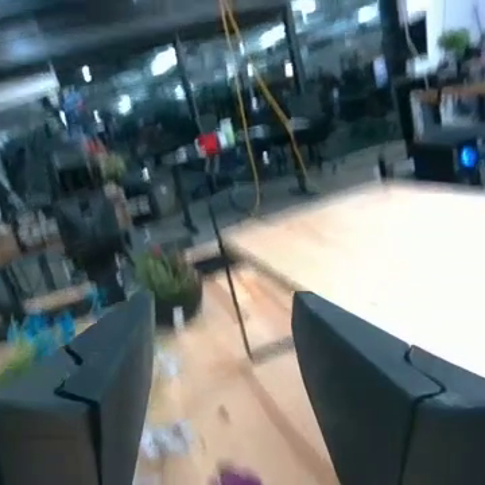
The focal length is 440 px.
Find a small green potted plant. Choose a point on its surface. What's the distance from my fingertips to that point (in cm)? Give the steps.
Where the fingertips would meet: at (235, 314), depth ≈ 10.9 cm
Small green potted plant: at (165, 274), depth ≈ 57.3 cm
Ahead = object depth - fingertip depth = 57.3 - 10.9 = 46.4 cm
Right of the fingertips ≈ -4.6 cm
Down from the fingertips ≈ 2.6 cm
Distance = sqrt(ahead^2 + right^2 + down^2) = sqrt(46.4^2 + (-4.6)^2 + 2.6^2) = 46.7 cm
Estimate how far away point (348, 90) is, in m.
4.564
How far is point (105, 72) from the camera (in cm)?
414.0
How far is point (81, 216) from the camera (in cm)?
54.5
